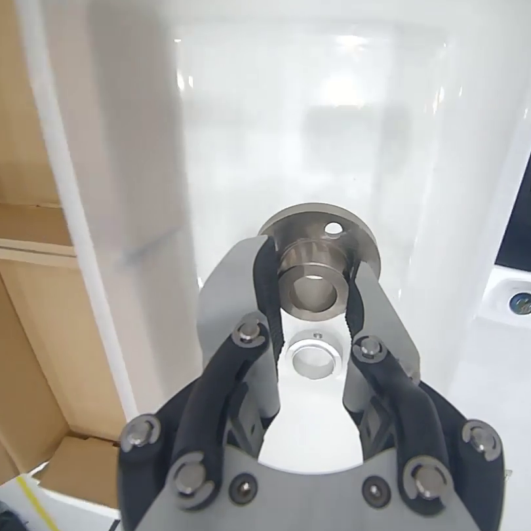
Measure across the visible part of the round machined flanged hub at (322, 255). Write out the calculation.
Physical span ≈ 5.0 cm
Edges: (307, 203), (340, 312)
Apparent span = √((340 − 307)² + (312 − 203)²) = 114 px
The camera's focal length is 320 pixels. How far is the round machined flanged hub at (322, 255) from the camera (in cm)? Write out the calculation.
Depth = focal length × physical span / apparent span = 320 × 5.0 / 114 = 14.0 cm
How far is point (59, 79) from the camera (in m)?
0.127
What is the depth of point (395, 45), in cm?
17.7
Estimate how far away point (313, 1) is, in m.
0.168
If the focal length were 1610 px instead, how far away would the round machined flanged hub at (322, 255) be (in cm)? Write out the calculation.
Depth = focal length × physical span / apparent span = 1610 × 5.0 / 114 = 70.6 cm
